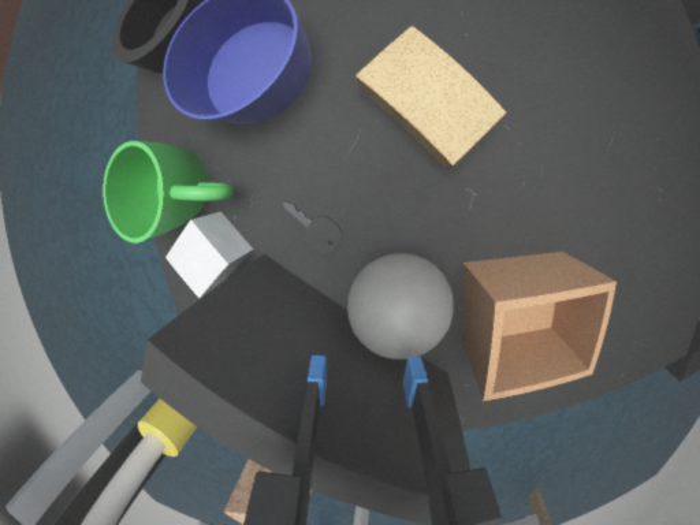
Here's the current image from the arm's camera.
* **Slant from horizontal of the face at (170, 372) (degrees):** 1
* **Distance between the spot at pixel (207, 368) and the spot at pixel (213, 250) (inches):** 4.0
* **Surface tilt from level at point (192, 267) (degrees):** 0
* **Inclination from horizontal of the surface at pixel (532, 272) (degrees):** 90
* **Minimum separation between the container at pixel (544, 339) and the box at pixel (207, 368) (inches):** 1.3
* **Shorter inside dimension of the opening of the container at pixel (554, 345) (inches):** 2.6
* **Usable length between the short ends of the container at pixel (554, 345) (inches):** 3.3
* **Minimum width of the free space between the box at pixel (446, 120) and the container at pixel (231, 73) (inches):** 1.5
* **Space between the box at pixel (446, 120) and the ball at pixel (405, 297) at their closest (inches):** 2.5
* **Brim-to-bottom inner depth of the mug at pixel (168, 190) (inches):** 2.4
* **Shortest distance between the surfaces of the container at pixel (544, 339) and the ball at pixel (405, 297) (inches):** 0.7
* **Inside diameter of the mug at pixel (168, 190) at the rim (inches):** 2.8
